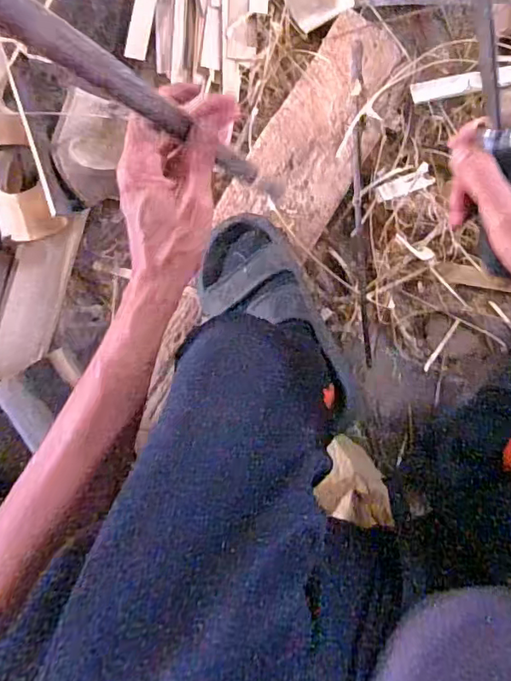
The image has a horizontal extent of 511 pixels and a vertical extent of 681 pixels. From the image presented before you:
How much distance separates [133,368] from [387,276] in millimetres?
335

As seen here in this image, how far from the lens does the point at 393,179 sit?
1.904 ft

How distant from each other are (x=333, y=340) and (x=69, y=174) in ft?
1.159

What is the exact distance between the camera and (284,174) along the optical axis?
22.92 inches

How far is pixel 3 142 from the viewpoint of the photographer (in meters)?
0.619

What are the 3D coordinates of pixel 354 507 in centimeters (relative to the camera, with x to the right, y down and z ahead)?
(10.6, 15.7, 58.2)

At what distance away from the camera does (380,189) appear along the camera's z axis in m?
0.585

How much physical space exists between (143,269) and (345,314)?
0.318m

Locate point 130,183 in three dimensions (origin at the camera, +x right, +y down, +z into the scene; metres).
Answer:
(-0.082, -0.108, 0.361)

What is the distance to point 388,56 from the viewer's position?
53.4 cm

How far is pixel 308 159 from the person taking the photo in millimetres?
581

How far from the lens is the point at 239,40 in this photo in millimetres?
573

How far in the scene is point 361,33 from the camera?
20.87 inches

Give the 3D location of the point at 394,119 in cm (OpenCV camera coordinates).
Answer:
(15.7, -25.0, 54.5)

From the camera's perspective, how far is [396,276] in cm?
61.8
